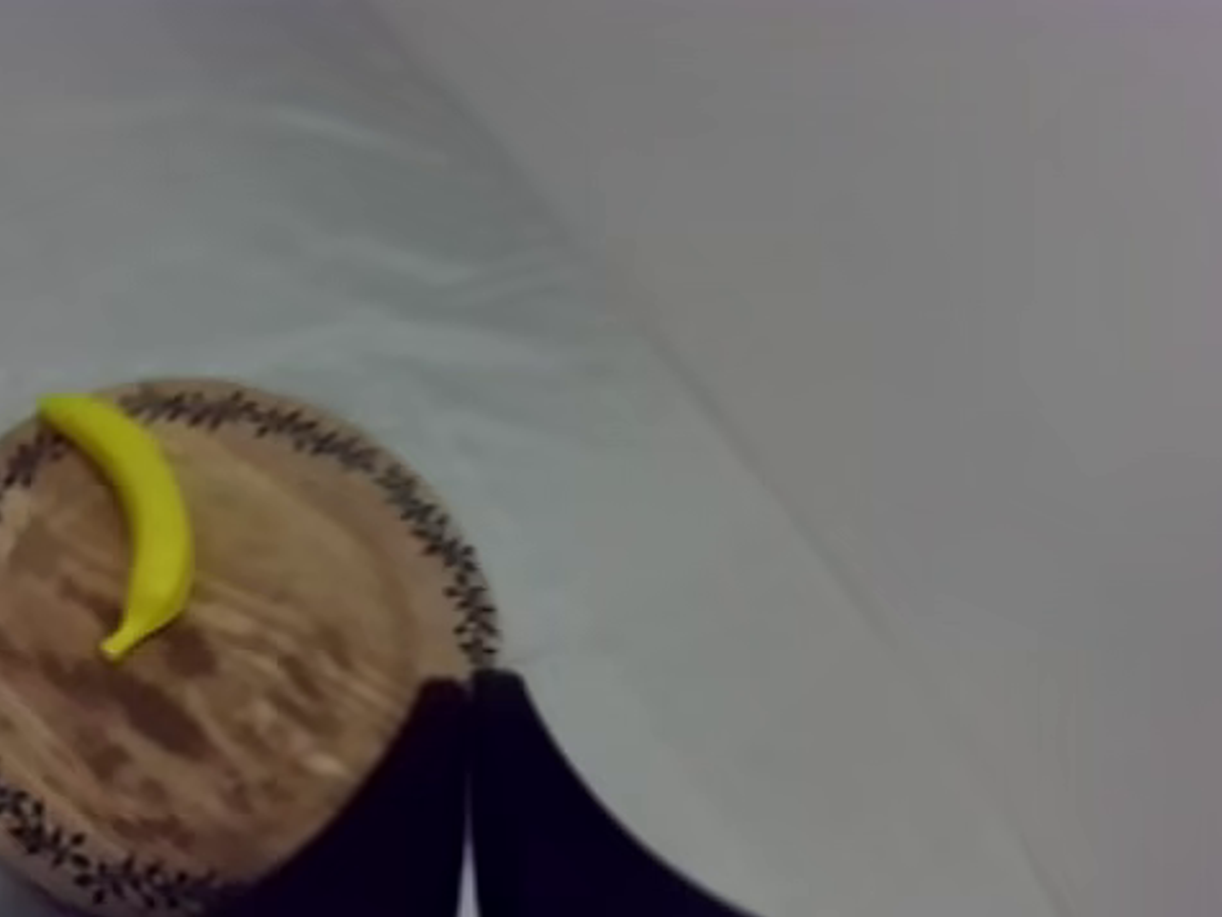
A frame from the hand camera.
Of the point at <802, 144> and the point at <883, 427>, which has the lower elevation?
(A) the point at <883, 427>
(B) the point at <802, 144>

(A) the point at <883, 427>

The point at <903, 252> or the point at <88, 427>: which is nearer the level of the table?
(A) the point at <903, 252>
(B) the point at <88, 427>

(B) the point at <88, 427>

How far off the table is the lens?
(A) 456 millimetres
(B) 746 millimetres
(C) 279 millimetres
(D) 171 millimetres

(A) 456 millimetres

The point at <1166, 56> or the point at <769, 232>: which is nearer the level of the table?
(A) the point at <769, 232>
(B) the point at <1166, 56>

(A) the point at <769, 232>

